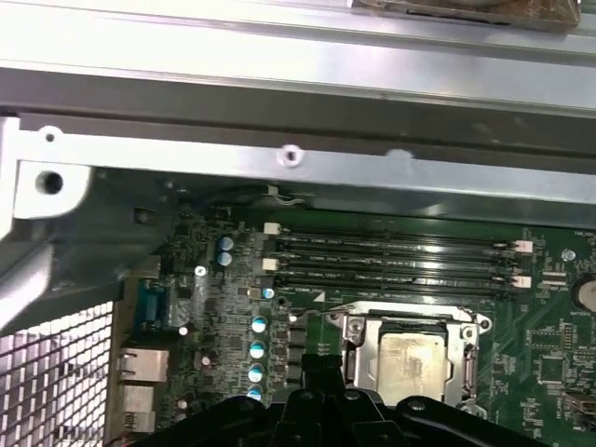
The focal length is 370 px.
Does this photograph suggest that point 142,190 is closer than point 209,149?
No

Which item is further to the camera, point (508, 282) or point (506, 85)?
point (506, 85)

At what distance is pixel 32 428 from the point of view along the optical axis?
128 mm

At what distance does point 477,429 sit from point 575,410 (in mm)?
192

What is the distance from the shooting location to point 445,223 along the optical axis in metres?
0.23

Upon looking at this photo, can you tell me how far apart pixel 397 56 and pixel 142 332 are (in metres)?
0.24

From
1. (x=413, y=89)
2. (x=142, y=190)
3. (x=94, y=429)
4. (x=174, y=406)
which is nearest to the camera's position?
(x=142, y=190)

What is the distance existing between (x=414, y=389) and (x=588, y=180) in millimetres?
174

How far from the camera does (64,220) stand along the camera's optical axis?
9.3cm

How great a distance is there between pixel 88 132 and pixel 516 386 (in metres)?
0.26

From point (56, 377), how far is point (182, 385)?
0.09 m

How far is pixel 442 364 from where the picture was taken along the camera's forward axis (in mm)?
218

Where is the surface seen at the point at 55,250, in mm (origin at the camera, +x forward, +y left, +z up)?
(92, 60, -6)

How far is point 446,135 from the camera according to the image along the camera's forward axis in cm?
7.7

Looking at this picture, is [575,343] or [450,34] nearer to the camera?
[575,343]

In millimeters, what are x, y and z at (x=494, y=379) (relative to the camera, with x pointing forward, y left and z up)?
(227, -123, -94)

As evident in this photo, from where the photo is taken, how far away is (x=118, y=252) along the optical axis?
0.453ft

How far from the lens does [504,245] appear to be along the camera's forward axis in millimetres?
221

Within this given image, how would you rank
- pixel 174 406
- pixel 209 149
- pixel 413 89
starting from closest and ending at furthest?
pixel 209 149 < pixel 174 406 < pixel 413 89

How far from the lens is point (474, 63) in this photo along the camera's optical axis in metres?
0.26

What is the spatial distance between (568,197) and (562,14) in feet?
0.84

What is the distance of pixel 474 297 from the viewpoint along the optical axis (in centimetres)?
22.6

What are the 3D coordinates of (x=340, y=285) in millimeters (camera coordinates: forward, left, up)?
(224, -27, -35)
